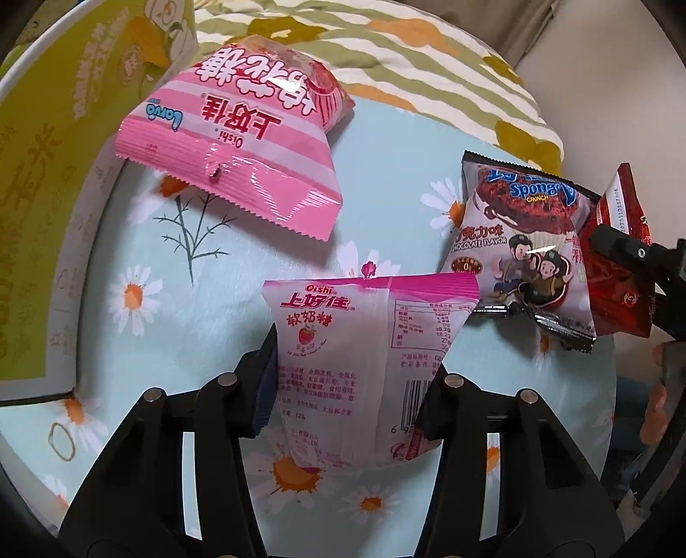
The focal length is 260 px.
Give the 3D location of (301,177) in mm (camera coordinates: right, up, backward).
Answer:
(-19, 44, -119)

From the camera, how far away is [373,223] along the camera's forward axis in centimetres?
16.1

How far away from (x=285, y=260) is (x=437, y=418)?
11.0cm

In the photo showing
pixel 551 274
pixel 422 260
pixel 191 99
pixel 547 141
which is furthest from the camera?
pixel 547 141

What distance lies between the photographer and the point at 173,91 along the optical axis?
0.306 ft

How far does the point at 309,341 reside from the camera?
0.091 meters

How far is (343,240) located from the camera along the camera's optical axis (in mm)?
155

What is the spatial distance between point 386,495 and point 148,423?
14.9cm

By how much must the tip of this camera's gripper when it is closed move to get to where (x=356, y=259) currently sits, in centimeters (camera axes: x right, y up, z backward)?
(0.9, 4.1, -2.3)

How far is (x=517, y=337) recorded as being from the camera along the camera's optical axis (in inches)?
6.61

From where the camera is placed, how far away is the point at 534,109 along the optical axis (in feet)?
1.855

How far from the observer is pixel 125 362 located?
0.109 meters

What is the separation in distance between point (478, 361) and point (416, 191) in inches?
5.01

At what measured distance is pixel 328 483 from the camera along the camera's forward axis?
0.118 metres

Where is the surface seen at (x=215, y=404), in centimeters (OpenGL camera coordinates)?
(-3.7, -4.0, -6.5)

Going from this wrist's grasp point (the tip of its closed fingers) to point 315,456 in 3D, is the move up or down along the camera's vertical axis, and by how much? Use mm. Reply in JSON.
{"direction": "down", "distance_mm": 42}

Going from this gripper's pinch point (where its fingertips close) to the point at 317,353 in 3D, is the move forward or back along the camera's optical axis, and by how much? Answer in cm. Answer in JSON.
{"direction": "back", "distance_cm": 4.2}

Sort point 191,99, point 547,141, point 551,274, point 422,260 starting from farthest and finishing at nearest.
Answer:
point 547,141, point 422,260, point 551,274, point 191,99

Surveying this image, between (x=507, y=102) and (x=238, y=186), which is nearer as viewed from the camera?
(x=238, y=186)

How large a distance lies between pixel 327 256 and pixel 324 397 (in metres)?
0.083

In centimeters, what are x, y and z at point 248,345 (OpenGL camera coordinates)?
(-4.9, -4.0, -13.0)

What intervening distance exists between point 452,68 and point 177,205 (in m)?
0.763

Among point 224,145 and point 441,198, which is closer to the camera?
point 224,145

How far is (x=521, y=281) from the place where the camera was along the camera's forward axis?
0.128m

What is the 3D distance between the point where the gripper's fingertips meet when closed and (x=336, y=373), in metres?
0.044
